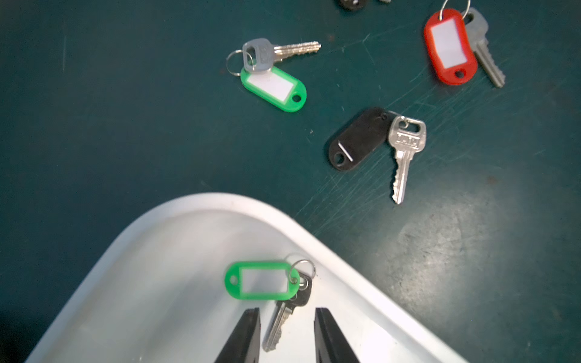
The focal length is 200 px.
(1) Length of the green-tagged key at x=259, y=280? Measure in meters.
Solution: approximately 0.045 m
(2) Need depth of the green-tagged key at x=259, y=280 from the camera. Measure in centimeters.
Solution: approximately 12.4 cm
